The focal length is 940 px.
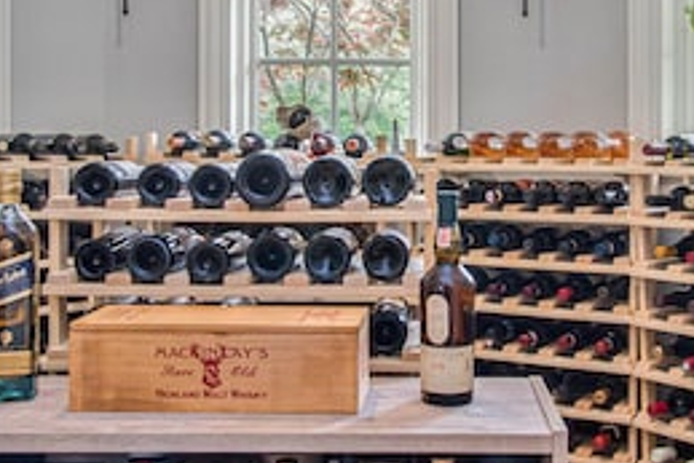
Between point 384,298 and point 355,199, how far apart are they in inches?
8.7

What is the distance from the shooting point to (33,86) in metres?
3.78

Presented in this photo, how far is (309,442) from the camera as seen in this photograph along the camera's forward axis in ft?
4.68

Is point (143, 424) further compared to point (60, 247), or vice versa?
point (60, 247)

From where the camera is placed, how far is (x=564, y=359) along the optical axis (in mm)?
3081

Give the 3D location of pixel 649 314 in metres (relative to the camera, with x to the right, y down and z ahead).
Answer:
(0.96, 0.26, 2.92)

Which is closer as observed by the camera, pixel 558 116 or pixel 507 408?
pixel 507 408

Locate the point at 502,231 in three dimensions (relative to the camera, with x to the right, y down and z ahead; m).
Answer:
(0.54, 0.00, 3.23)

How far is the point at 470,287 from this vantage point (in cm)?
153

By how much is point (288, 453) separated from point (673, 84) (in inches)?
97.8

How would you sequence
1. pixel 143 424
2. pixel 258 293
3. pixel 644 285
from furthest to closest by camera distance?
1. pixel 644 285
2. pixel 258 293
3. pixel 143 424

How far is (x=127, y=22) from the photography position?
3863 mm

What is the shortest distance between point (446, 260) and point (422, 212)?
34 centimetres

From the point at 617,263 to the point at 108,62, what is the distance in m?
2.19

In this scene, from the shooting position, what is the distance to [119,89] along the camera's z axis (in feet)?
12.8

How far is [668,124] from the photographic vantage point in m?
3.39

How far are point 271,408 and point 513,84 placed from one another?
243 centimetres

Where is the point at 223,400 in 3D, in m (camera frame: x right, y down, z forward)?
(-0.19, 0.26, 1.53)

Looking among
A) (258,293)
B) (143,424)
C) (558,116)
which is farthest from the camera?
(558,116)

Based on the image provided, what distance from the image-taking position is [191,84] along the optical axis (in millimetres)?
3850

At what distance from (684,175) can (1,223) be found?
203 centimetres

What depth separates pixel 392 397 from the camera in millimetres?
1625
